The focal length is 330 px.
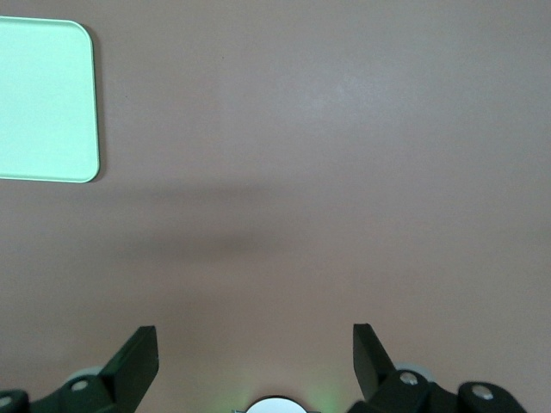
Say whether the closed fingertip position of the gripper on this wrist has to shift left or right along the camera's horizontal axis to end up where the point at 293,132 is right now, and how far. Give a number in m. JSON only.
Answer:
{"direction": "right", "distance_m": 0.037}

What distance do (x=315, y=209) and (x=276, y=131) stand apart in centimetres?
15.4

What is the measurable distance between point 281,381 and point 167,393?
245 millimetres

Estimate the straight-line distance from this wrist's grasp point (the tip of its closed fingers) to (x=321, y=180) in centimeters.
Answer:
44.7

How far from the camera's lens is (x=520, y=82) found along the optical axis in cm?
54.0

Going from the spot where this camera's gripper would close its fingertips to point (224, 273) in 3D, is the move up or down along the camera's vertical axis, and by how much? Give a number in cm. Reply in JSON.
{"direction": "down", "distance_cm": 6.5}

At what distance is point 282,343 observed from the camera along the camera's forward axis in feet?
2.19

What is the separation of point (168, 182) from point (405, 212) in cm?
42.8

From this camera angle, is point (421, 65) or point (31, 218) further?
point (31, 218)

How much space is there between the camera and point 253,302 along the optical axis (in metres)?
0.65

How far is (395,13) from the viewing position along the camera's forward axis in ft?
1.72

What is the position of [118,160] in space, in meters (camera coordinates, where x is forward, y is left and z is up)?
(0.591, 0.284, 0.085)

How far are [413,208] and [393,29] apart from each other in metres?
0.30

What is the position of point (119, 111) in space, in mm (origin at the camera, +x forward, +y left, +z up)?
(571, 273, 167)

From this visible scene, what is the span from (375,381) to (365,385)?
0.051 ft

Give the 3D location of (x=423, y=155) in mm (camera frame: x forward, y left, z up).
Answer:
(572, -251, 91)

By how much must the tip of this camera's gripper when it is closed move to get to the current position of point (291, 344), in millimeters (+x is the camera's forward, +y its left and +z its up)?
(502, -38, -215)

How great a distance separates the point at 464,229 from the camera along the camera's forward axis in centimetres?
60.0

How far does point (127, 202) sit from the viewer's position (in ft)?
2.00

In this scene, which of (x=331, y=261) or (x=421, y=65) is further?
(x=331, y=261)

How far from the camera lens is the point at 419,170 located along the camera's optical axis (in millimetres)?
579

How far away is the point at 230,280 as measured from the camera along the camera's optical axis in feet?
2.09

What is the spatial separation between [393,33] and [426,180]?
24.8cm

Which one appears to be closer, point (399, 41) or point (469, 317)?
point (399, 41)

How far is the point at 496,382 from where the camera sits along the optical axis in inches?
26.44
